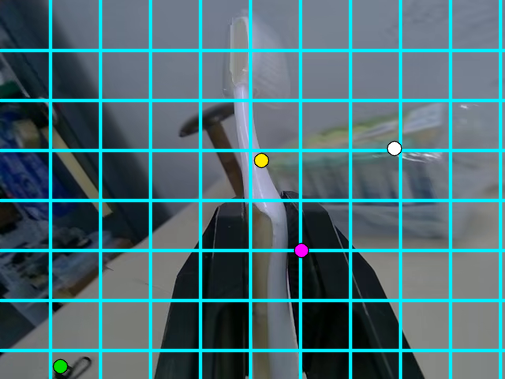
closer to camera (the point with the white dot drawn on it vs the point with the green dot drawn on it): The point with the white dot drawn on it.
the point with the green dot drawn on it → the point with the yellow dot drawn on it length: 50.1 centimetres.
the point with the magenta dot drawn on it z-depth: 6.9 centimetres.
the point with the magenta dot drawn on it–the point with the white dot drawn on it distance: 32.4 centimetres.
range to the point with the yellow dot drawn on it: 9.6 centimetres.
